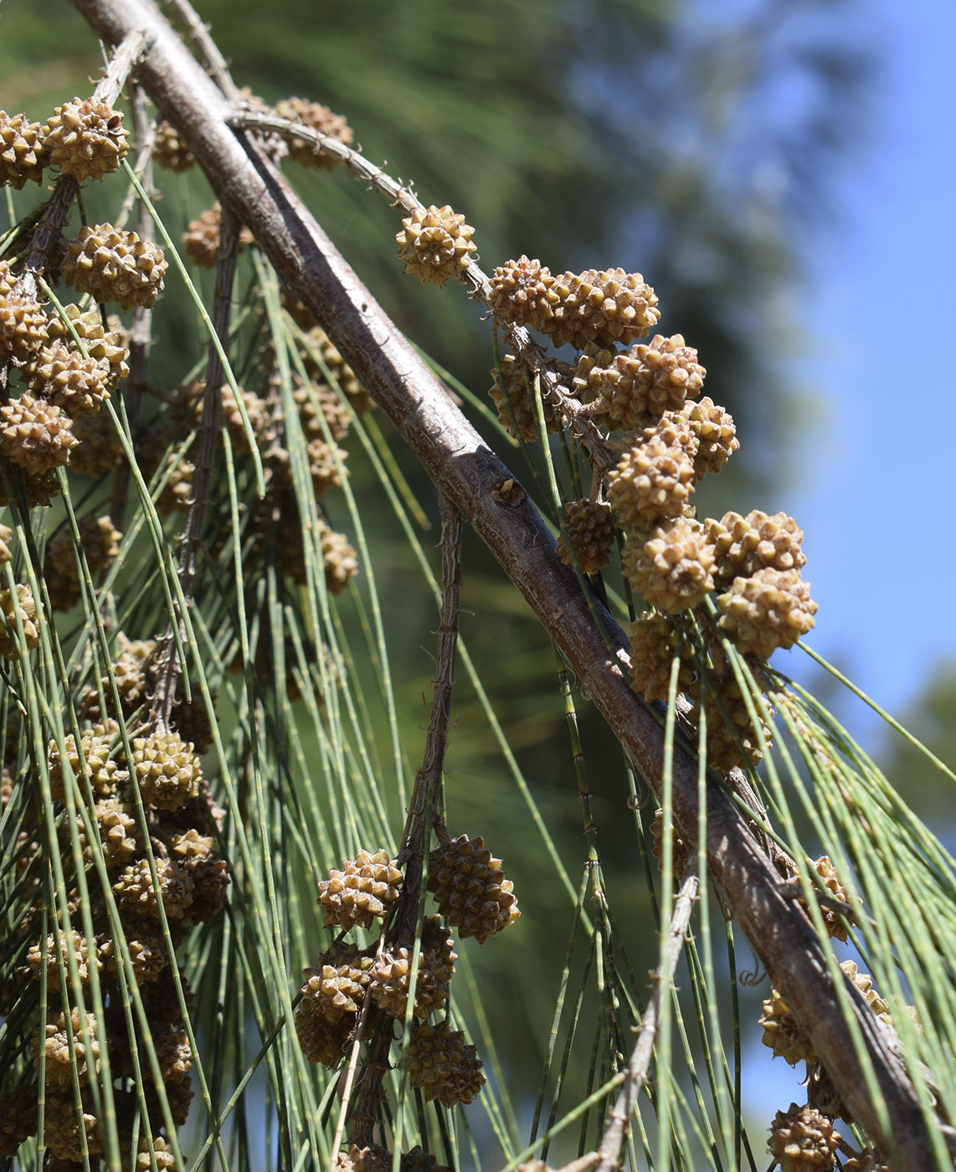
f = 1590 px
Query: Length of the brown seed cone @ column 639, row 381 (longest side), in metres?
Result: 0.018 metres
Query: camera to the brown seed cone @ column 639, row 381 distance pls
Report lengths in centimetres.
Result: 22.9 centimetres
